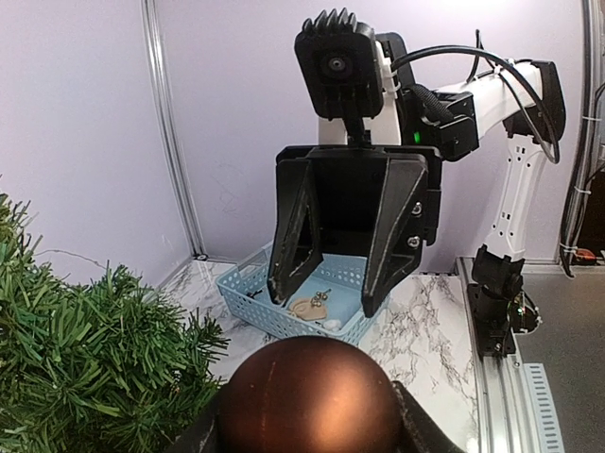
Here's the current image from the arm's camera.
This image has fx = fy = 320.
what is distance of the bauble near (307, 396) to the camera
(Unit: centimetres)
6.5cm
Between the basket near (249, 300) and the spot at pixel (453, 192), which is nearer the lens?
The basket near (249, 300)
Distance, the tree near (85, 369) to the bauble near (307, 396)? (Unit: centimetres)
12.1cm
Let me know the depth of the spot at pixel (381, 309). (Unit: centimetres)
58.5cm
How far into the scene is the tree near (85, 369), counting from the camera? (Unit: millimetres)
117mm
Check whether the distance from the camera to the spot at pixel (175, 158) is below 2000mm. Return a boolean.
True
